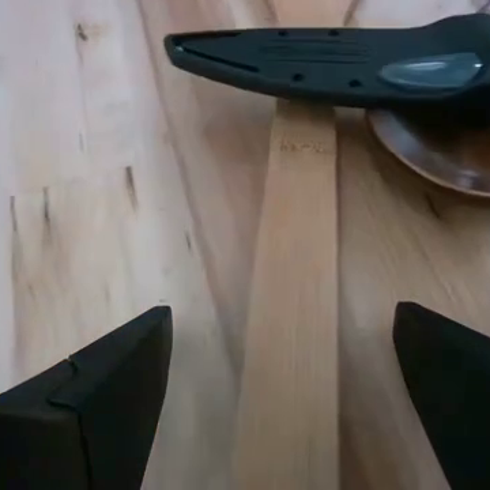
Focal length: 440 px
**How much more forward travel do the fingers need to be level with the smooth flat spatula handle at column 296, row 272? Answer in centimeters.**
1.2

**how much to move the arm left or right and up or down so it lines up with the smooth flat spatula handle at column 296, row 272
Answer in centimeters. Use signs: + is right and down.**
(+0.2, -0.9)

